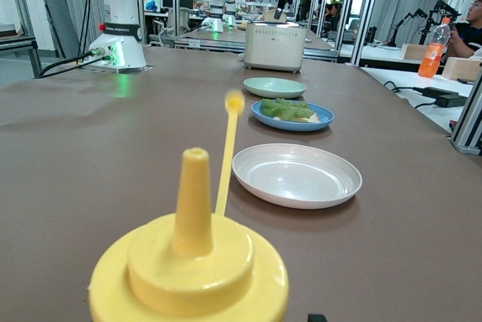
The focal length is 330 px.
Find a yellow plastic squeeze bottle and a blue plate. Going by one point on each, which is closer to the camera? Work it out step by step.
Yellow plastic squeeze bottle: pixel (188, 291), depth ~ 8.1 cm
Blue plate: pixel (296, 127), depth ~ 70.4 cm
Compare the depths: 8.1 < 70.4
Closer: yellow plastic squeeze bottle
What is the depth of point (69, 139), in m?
0.598
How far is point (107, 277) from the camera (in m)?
0.093
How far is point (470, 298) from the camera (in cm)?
32.0
